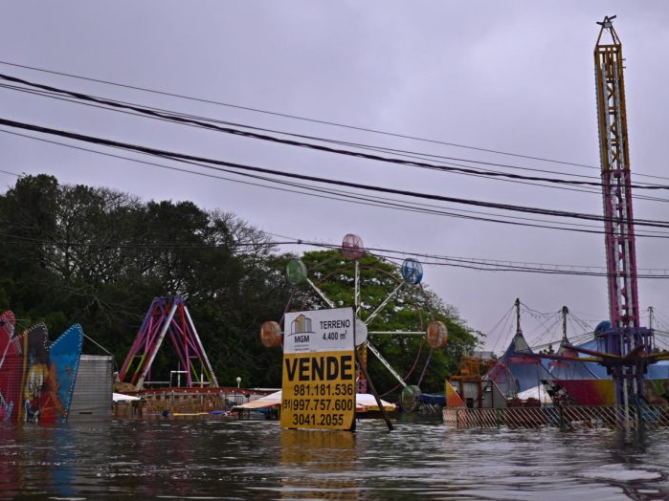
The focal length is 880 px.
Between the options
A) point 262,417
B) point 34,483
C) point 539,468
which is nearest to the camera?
point 34,483

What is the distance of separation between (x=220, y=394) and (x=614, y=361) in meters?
28.4

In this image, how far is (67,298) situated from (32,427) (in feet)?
117

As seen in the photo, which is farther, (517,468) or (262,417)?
(262,417)

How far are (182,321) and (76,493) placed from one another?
53727mm

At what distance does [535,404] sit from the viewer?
43.8 meters

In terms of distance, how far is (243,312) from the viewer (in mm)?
72604

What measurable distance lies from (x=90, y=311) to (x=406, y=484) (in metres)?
58.6

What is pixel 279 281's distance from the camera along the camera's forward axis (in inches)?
3082

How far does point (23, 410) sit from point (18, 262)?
3214 cm

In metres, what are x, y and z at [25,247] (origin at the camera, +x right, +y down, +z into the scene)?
(-23.56, -0.25, 66.49)

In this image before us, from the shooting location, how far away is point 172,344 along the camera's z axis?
2747 inches

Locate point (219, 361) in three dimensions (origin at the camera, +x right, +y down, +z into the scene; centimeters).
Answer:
(-942, 914, 7202)

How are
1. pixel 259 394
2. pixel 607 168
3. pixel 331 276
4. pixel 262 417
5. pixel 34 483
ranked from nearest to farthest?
pixel 34 483, pixel 607 168, pixel 262 417, pixel 259 394, pixel 331 276

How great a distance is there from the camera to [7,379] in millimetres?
38192

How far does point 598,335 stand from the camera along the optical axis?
1678 inches

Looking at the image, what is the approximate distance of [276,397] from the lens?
5175cm

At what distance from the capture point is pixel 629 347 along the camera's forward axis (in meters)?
42.5

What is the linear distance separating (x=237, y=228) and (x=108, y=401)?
34.1m

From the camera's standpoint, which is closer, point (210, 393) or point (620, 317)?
point (620, 317)

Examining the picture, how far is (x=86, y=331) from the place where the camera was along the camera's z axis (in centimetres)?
6632

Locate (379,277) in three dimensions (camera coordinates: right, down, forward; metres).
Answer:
(3.91, 2.39, 77.25)

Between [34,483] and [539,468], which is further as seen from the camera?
[539,468]
